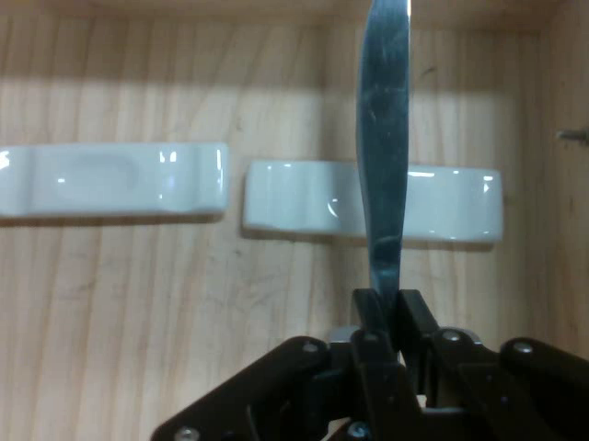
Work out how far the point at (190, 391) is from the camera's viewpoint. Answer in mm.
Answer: It's about 242 millimetres away.
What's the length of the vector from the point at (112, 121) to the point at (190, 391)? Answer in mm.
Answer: It comes to 132 millimetres.
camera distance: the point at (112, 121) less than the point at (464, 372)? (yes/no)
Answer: No.
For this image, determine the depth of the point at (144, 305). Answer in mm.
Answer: The camera is 250 millimetres from the point at (144, 305).
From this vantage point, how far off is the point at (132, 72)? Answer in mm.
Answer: Its depth is about 274 millimetres.
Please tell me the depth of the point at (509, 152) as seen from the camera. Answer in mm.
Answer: Looks like 261 millimetres.
